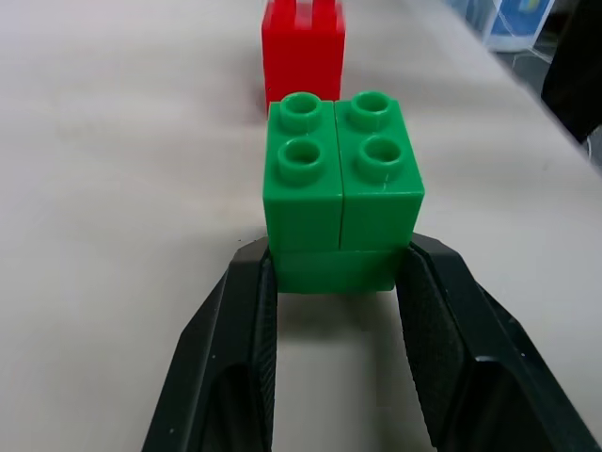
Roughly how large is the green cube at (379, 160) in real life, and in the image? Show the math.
Real size: about 3.9 cm
Edges: (377, 92), (383, 250)
Size in the image = sqrt((383 - 377)^2 + (250 - 92)^2) = 158 px
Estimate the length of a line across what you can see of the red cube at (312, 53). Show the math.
Real size: about 3.0 cm
Edges: (262, 53), (342, 53)
Size in the image = 342 - 262 = 80 px
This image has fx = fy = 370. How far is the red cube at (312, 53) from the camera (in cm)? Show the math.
Distance = focal length * real size / size in the image = 370 * 3.0 / 80 = 13.9 cm
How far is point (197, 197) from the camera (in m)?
0.122
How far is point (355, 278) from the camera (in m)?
0.096
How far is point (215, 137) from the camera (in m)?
0.142
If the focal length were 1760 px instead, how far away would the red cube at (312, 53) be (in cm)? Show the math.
Distance = focal length * real size / size in the image = 1760 * 3.0 / 80 = 66.0 cm
